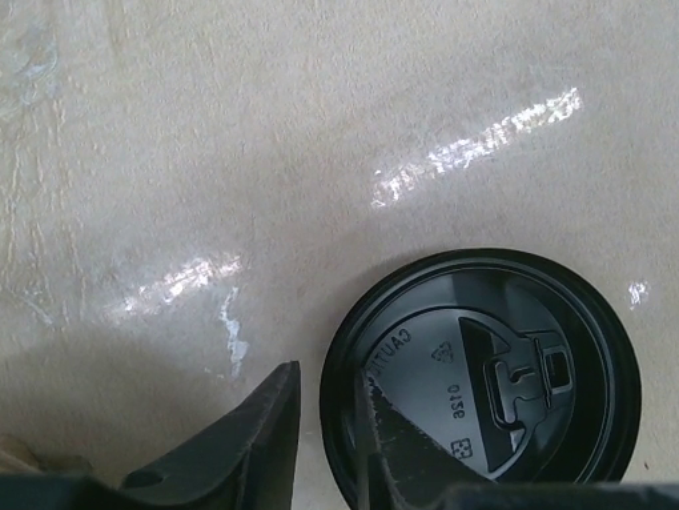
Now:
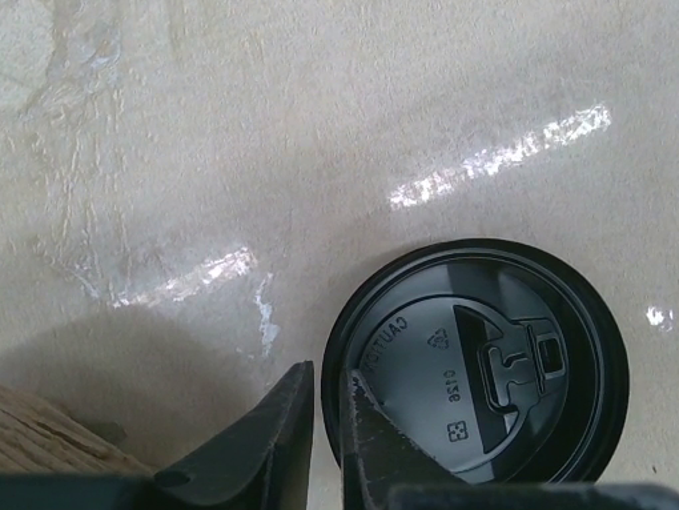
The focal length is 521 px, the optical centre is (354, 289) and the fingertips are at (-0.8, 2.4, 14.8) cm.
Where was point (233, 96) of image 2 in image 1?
[183, 101]
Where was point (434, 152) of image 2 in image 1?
[401, 150]
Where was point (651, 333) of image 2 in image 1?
[636, 326]
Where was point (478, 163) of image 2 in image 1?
[448, 159]
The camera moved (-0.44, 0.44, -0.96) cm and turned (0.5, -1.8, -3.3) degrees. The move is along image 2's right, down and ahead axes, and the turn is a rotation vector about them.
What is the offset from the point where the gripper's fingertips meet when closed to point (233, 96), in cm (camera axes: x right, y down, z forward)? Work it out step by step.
Match in image 1: (183, 101)
Lens distortion: small
With the camera's turn undone = (183, 101) rotated by (-0.5, 1.8, 3.3) degrees = (212, 99)
Disparity in x = 212 − 233 = -21 px
Pixels from centre = 212 − 354 = -142 px
Depth = (focal length × move right − pixels from centre × move ahead) / disparity = (521 × (-0.44) − (-142) × (-0.96)) / (-21) = (-229.24 − 136.32) / (-21) = -365.56 / (-21) = 17.4 cm
Right of the camera = (x − centre x) × depth / focal length = (233 − 354) × 17.4 / 521 = -4.0 cm
Down from the camera = (y − centre y) × depth / focal length = (96 − 289) × 17.4 / 521 = -6.4 cm
Offset = (right, down, depth) − fingertips = (-4.0, -6.4, 17.4) − (-0.8, 2.4, 14.8) = (-3.2, -8.8, 2.6) cm
Between the fingers? no
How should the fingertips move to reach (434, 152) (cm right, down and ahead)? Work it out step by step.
Match in image 1: (401, 150)
Lens distortion: small
With the camera's turn undone = (401, 150) rotated by (-0.5, 1.8, 3.3) degrees = (425, 158)
Disparity in x = 425 − 434 = -9 px, too small to triangulate
Depth by eye ≈ 17.5 cm
Right of the camera = (x − centre x) × depth / focal length = (434 − 354) × 17.5 / 521 = 2.7 cm
Down from the camera = (y − centre y) × depth / focal length = (152 − 289) × 17.5 / 521 = -4.6 cm
Offset = (right, down, depth) − fingertips = (2.7, -4.6, 17.5) − (-0.8, 2.4, 14.8) = (3.5, -7.0, 2.7) cm
Between the fingers? no
